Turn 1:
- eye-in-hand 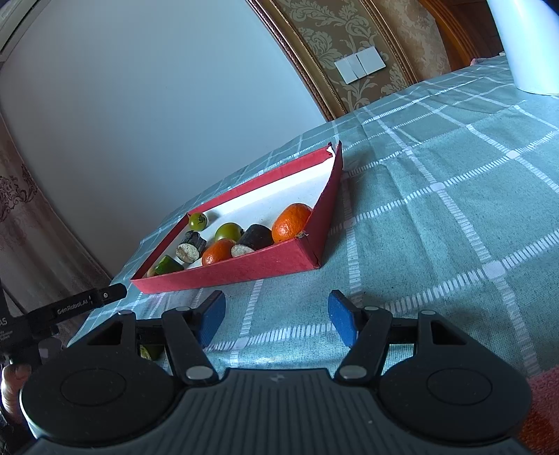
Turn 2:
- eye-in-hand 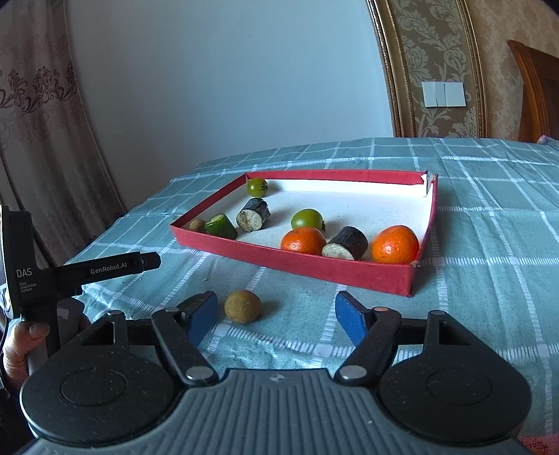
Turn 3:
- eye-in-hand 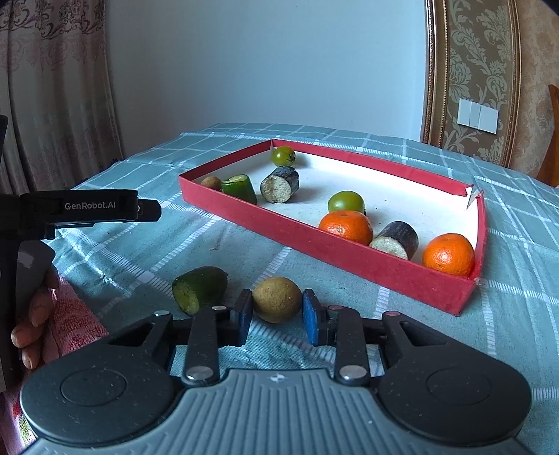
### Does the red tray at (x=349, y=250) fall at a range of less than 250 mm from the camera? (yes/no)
yes

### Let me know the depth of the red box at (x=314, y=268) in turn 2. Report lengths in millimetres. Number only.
232

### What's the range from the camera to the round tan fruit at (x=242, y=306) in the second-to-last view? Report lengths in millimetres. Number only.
209

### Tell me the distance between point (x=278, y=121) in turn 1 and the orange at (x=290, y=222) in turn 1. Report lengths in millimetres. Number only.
772

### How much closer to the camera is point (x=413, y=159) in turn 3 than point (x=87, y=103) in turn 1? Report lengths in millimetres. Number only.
356

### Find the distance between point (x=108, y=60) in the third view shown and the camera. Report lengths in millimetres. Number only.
777

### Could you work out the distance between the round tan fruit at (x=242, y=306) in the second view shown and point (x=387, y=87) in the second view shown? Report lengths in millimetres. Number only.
817

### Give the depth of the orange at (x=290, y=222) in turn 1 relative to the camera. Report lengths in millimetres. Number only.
222

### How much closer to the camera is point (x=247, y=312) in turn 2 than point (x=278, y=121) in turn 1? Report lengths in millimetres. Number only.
677

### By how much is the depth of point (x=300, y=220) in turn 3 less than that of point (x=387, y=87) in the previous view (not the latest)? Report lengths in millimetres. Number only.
431

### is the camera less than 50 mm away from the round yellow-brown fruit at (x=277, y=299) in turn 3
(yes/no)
no

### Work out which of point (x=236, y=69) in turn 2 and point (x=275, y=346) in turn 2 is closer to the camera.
point (x=275, y=346) in turn 2

